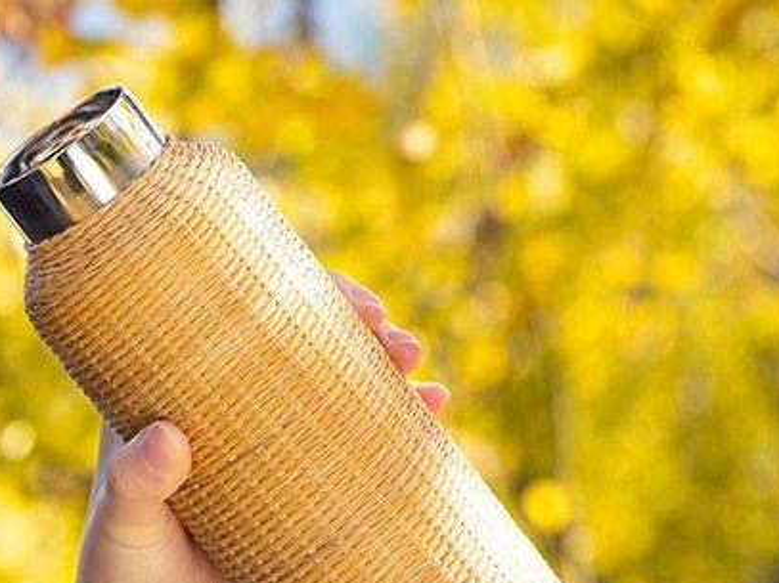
What's the distance from my viewpoint to the bamboo woven thermos bottle, in inches? Leave out the unit. 36.0
How far back from the lens is the spot at (64,228), in inches? Leave out the unit. 35.3
Say the depth of the spot at (320,306). Report lengths in inches. Leave out the unit. 36.5
